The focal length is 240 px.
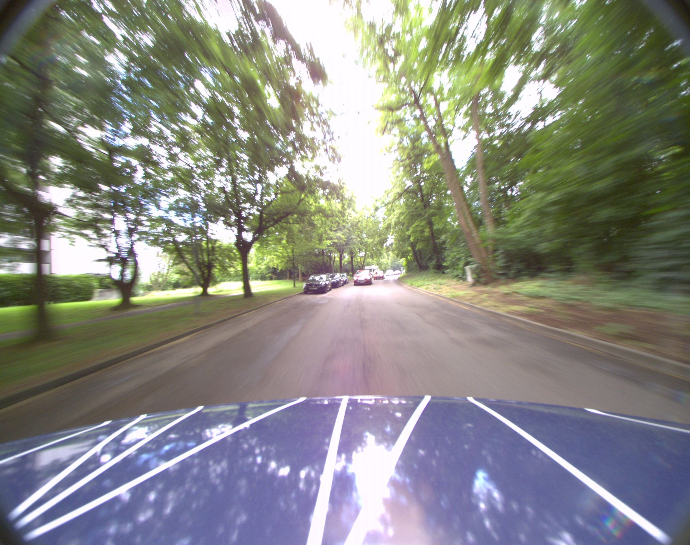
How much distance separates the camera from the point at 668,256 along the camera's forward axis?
509 centimetres

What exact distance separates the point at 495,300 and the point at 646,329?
4.66 metres

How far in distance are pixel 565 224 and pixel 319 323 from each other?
27.4 ft

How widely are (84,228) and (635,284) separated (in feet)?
80.2

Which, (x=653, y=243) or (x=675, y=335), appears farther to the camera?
(x=653, y=243)

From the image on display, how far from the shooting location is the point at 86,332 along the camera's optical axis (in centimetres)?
841

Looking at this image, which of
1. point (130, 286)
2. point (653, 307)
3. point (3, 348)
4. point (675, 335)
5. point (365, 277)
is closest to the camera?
point (675, 335)

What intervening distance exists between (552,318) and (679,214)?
9.41ft

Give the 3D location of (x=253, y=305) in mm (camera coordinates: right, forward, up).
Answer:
(-4769, 12377, -1566)

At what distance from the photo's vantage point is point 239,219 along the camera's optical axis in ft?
49.6

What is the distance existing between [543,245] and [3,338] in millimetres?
21056

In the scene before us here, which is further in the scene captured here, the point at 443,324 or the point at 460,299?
the point at 460,299

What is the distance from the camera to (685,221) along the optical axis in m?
4.19

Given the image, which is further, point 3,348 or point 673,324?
point 3,348

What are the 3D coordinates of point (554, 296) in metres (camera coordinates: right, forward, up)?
(6.24, 7.27, -0.64)

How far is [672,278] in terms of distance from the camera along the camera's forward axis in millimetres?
5041

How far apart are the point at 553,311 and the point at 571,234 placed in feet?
7.36

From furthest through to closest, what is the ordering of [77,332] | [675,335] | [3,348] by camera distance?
[77,332], [3,348], [675,335]

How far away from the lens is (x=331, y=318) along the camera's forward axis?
345 inches

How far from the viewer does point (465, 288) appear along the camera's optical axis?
44.0ft

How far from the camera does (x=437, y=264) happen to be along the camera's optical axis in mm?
23403

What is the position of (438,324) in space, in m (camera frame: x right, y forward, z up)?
(2.78, 7.32, -1.49)

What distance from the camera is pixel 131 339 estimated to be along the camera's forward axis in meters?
6.37
